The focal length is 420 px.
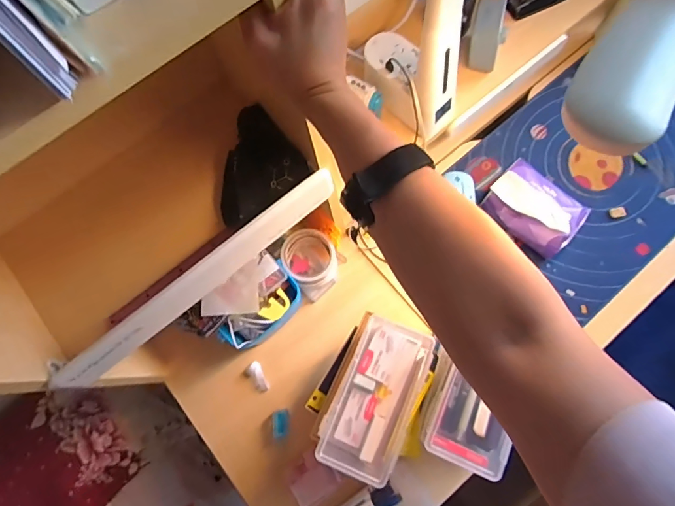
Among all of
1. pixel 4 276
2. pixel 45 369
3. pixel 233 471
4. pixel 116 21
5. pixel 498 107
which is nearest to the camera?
pixel 116 21

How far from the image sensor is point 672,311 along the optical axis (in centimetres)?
106.8

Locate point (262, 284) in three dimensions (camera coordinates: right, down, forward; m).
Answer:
(-0.116, 0.050, 0.669)

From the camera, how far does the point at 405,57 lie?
664 millimetres

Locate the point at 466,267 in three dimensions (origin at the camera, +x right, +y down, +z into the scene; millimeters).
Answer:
(82, 9, 262)

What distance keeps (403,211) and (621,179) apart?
27.39 inches

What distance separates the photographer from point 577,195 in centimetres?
77.7

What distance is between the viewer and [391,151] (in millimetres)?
295

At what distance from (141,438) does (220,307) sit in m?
0.451

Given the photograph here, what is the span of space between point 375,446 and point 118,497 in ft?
2.241

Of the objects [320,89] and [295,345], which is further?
[295,345]

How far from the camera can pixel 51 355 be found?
517 millimetres

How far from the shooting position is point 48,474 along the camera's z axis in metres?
0.870

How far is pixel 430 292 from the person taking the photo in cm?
28.0

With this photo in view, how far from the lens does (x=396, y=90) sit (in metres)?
0.647

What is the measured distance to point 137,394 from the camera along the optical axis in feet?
2.961

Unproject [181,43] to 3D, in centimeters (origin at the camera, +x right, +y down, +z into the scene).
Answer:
(-9.6, -13.0, 26.7)

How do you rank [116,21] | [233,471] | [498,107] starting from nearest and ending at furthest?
[116,21] → [233,471] → [498,107]

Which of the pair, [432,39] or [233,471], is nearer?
[432,39]

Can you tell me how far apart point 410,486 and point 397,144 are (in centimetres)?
57.8

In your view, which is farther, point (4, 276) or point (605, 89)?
point (4, 276)

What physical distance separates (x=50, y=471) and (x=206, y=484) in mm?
298

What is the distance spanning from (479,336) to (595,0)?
2.538ft
